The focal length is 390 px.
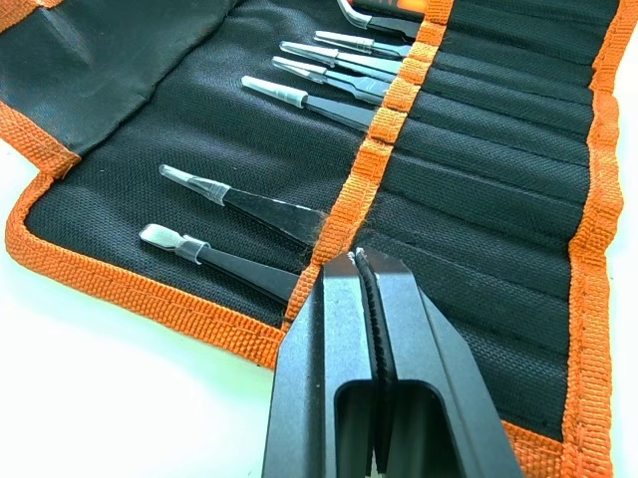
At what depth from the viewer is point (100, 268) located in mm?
106

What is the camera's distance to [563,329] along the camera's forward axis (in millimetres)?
100

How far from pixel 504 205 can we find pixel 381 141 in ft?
0.138

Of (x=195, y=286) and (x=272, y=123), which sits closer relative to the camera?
(x=195, y=286)

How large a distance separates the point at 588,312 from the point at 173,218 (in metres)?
0.120

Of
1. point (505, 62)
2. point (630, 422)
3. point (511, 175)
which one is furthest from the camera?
point (505, 62)

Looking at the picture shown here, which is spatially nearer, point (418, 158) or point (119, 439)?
point (119, 439)

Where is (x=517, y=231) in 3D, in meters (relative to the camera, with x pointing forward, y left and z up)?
(0.110, -0.057, 0.001)

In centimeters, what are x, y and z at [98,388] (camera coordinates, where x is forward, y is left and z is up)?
(9.8, 5.6, -3.9)

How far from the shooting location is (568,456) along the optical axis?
0.269 feet

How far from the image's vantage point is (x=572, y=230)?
0.114 metres

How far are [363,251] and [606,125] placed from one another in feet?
0.345

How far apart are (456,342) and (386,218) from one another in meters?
0.056

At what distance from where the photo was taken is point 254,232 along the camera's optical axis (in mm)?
116

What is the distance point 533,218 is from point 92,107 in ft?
0.506

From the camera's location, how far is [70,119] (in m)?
0.136

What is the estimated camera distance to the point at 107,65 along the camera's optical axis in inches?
5.94

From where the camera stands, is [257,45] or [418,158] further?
[257,45]

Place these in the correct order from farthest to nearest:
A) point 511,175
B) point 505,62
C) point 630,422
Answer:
point 505,62, point 511,175, point 630,422

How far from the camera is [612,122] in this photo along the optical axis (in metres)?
0.134

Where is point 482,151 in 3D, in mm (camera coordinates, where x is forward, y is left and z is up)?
(120, -52, 26)

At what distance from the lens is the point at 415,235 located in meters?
0.115

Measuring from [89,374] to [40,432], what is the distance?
0.051 ft
